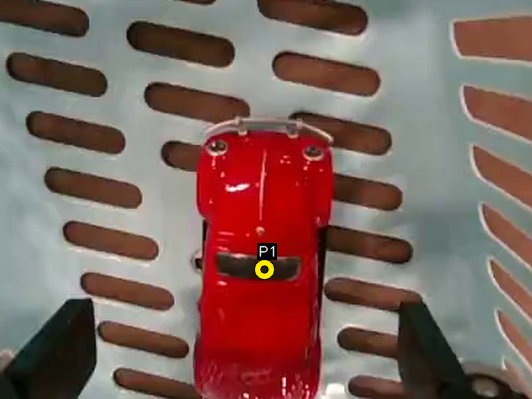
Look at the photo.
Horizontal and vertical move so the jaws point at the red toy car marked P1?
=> Move 4 mm to the right and 13 mm up.
